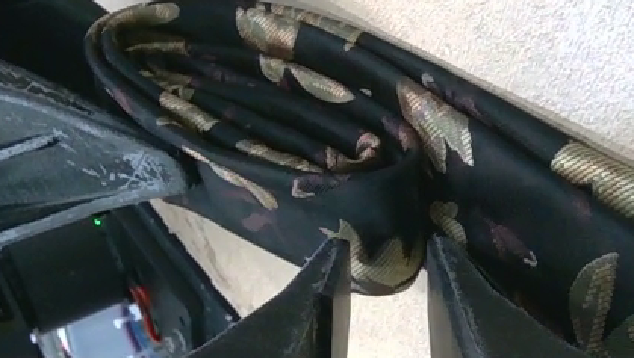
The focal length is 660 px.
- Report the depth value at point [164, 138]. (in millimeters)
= 164
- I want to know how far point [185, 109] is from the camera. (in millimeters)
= 163
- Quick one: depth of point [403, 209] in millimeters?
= 139
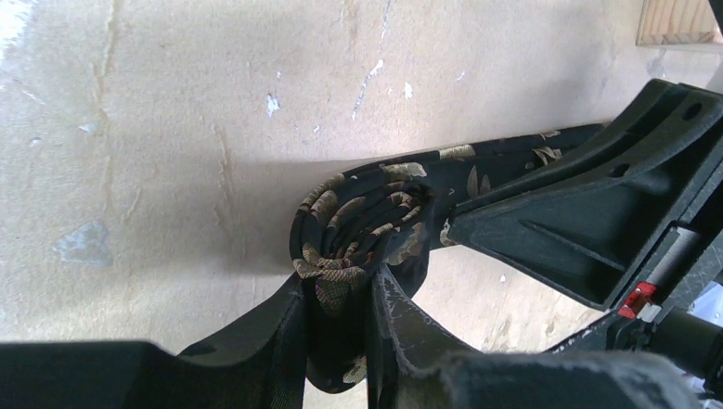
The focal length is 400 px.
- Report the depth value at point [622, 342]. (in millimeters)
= 429
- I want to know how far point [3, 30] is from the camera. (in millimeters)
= 115
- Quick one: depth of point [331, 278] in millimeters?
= 126
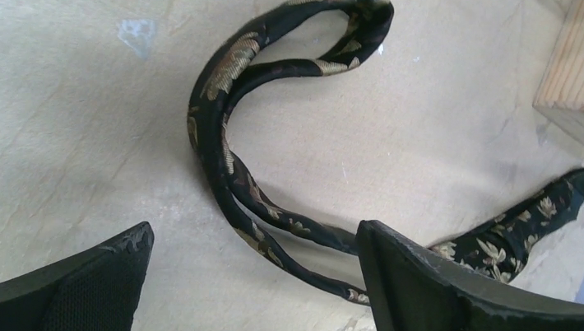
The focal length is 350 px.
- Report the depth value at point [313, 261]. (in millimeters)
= 250
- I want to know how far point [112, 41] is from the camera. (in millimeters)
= 150
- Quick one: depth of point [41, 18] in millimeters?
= 135
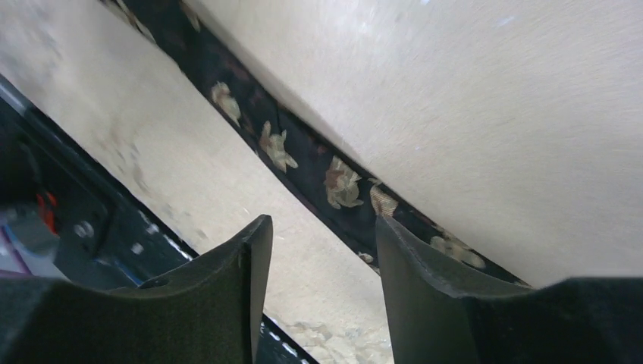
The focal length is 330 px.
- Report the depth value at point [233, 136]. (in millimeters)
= 221
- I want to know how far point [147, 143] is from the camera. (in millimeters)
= 252
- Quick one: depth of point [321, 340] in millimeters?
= 236
